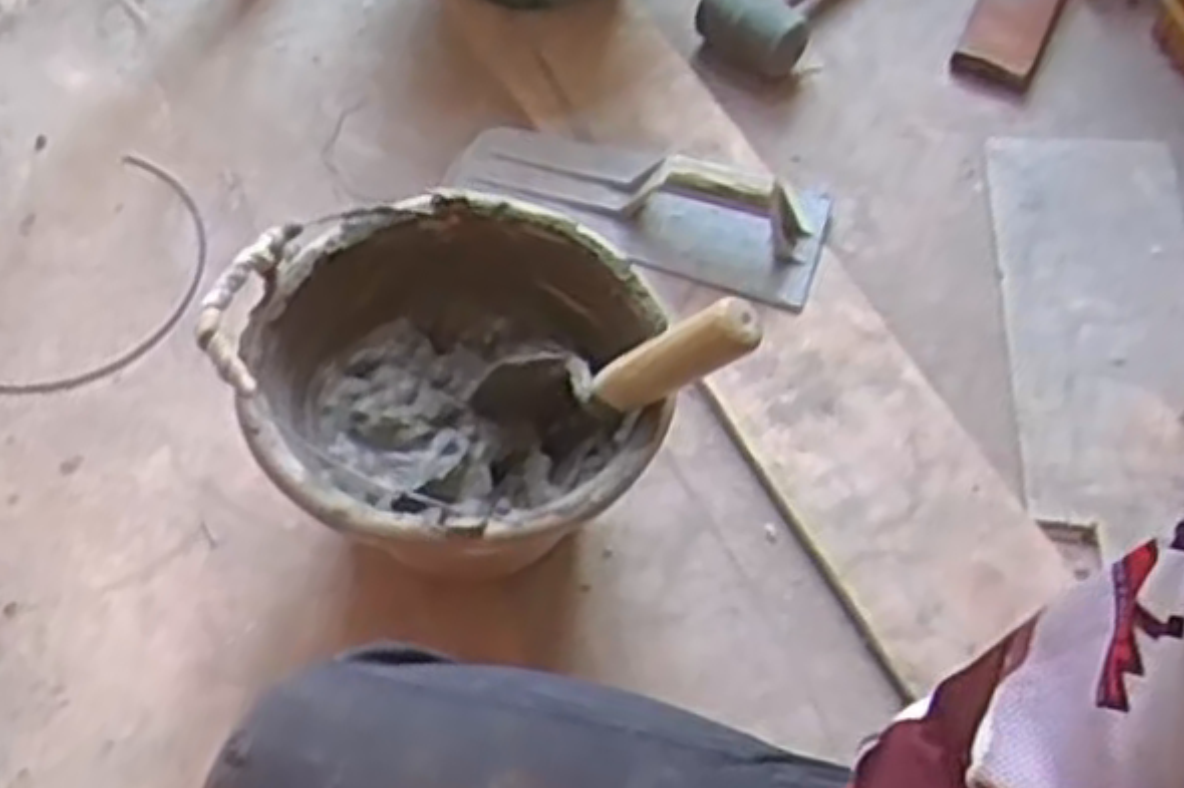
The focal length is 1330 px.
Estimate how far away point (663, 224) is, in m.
0.997
